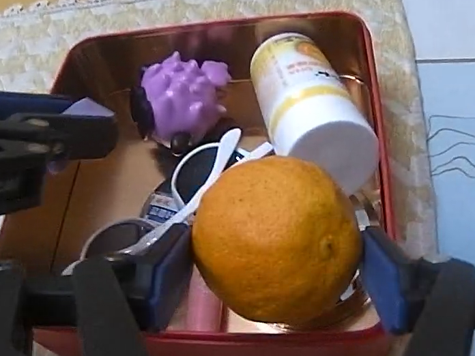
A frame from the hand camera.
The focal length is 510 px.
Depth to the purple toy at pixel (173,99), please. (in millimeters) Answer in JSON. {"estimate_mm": 274}
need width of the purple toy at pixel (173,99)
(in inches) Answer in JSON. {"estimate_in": 2.2}
